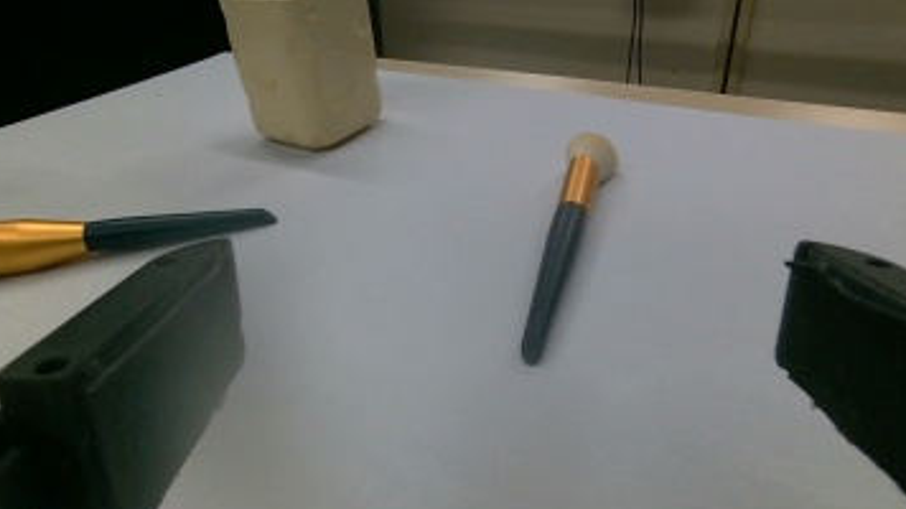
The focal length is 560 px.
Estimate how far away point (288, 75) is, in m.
0.369
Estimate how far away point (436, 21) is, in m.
1.672
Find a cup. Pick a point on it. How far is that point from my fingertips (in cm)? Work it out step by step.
Where the fingertips would meet: at (500, 252), depth ≈ 11.2 cm
Cup: at (299, 24), depth ≈ 35.3 cm
Forward = object depth - fingertip depth = 35.3 - 11.2 = 24.1 cm
Right of the fingertips ≈ -11.0 cm
Down from the fingertips ≈ -13.2 cm
Distance = √(forward² + right² + down²) = √(24.1² + (-11.0)² + (-13.2)²) = 29.6 cm
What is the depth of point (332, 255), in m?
0.288
